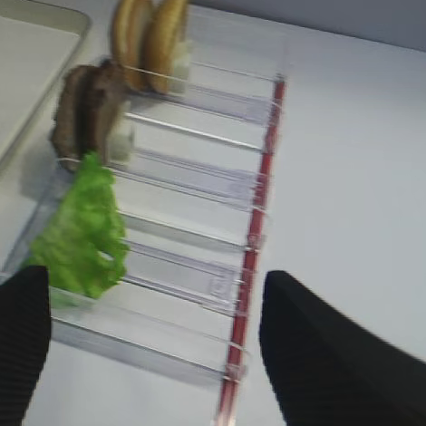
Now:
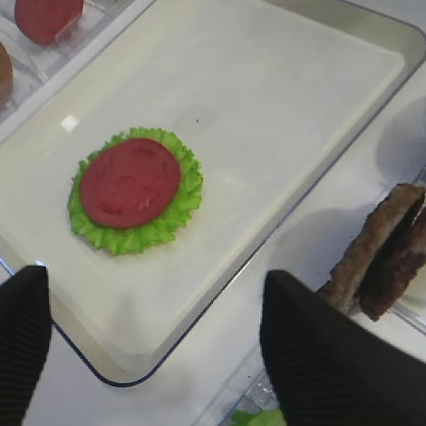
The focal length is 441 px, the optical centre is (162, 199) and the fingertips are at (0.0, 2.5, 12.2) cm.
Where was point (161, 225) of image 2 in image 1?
out of view
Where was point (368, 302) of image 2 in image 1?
[85, 141]
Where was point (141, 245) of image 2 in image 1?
out of view
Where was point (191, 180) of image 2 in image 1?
out of view
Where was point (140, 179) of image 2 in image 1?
out of view
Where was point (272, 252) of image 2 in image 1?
[22, 163]
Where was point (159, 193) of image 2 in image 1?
out of view
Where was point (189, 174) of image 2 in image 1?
out of view
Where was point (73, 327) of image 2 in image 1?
out of view
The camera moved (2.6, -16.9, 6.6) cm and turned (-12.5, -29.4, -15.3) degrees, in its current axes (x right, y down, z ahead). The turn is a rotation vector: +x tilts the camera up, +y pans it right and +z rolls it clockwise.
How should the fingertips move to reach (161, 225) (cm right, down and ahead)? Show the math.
Match in image 1: out of view, so can't triangulate
Depth: about 33.6 cm
Right of the camera = (x - centre x) * depth / focal length = (161 - 162) * 33.6 / 441 = -0.1 cm
Down from the camera = (y - centre y) * depth / focal length = (225 - 199) * 33.6 / 441 = 2.0 cm
Offset = (right, down, depth) - fingertips = (-0.1, 2.0, 33.6) - (0.0, 2.5, 12.2) = (-0.1, -0.5, 21.4) cm
Between the fingers? no
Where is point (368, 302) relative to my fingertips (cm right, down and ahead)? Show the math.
Match in image 1: (85, 141)
Lens distortion: small
Without the rotation = (85, 141) rotated by (12.5, 29.4, 15.3) degrees = (354, 43)
Disparity in y = 43 - 302 = -259 px
Pixels from centre = 43 - 199 = -156 px
Depth = (focal length * move down - pixels from centre * move ahead) / disparity = (441 * (-16.9) - (-156) * 6.6) / (-259) = (-7452.9 - (-1029.6)) / (-259) = -6423.3 / (-259) = 24.8 cm
Right of the camera = (x - centre x) * depth / focal length = (368 - 162) * 24.8 / 441 = 11.6 cm
Down from the camera = (y - centre y) * depth / focal length = (302 - 199) * 24.8 / 441 = 5.8 cm
Offset = (right, down, depth) - fingertips = (11.6, 5.8, 24.8) - (0.0, 2.5, 12.2) = (11.6, 3.3, 12.6) cm
Between the fingers? no
